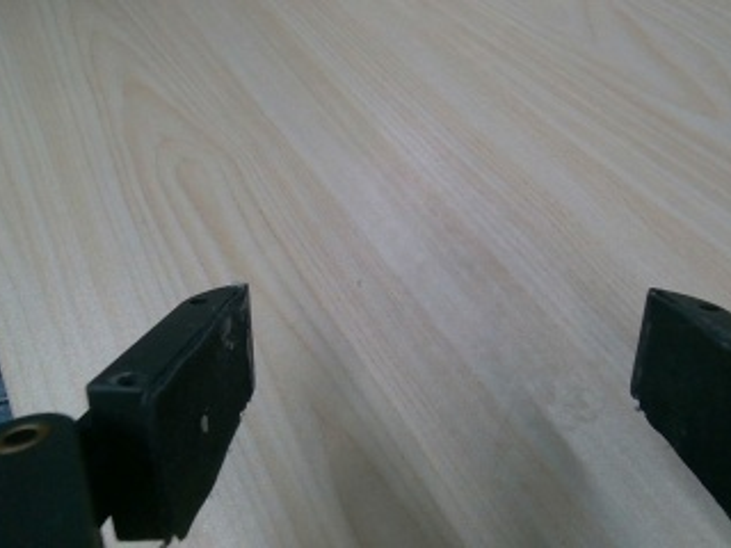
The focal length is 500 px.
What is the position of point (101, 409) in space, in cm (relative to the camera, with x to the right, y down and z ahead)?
(-3.3, 1.7, 6.4)

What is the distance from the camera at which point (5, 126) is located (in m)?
0.193

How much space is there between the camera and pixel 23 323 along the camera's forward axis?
150mm

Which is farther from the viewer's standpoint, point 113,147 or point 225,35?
point 225,35

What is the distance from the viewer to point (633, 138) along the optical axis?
16.6cm

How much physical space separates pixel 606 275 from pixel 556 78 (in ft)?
0.278

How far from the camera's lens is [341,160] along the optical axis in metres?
0.171

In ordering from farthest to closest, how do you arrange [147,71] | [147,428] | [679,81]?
[147,71]
[679,81]
[147,428]

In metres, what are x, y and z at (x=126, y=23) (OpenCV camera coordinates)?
(-0.102, -0.107, 0.218)

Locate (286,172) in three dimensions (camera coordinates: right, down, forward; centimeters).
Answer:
(-2.7, -3.5, 17.1)

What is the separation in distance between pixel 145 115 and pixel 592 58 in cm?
17.2

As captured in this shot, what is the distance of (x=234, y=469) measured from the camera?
0.408 feet

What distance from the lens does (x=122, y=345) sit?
0.144 meters

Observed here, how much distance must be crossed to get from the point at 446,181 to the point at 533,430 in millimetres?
82

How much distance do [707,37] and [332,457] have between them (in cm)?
21.0

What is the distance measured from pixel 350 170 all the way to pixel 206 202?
1.92 inches

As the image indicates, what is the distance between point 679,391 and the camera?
0.079 m

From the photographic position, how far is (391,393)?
5.12 inches

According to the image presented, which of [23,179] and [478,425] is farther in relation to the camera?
[23,179]

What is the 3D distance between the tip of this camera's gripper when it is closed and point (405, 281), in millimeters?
35

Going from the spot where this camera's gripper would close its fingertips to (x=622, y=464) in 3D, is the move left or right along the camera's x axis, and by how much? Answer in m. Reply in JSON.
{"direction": "right", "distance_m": 0.047}

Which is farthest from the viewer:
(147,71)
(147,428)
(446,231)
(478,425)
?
(147,71)

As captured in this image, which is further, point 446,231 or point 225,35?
point 225,35

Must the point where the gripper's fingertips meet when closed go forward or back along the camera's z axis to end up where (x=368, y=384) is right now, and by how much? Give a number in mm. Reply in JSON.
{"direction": "forward", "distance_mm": 20}

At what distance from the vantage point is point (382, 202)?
0.528 ft

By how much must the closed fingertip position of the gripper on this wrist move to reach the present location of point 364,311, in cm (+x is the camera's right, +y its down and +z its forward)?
(-1.6, 0.4, 3.1)

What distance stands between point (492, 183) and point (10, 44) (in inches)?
8.27
